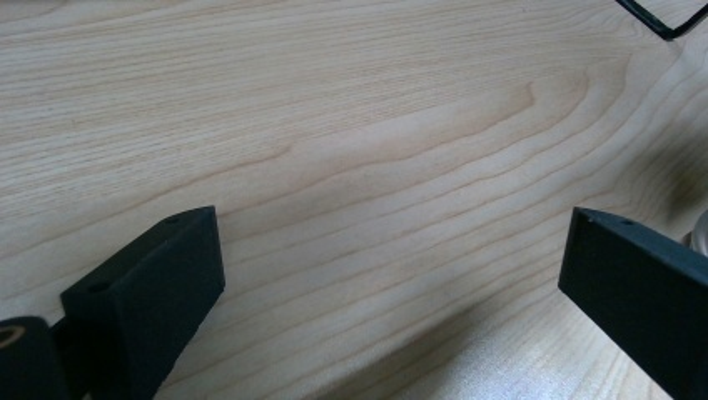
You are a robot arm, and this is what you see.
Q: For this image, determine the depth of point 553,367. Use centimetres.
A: 11.9
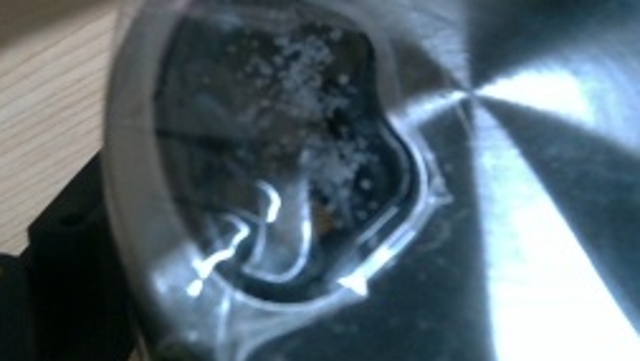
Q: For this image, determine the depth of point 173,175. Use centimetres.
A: 7.2
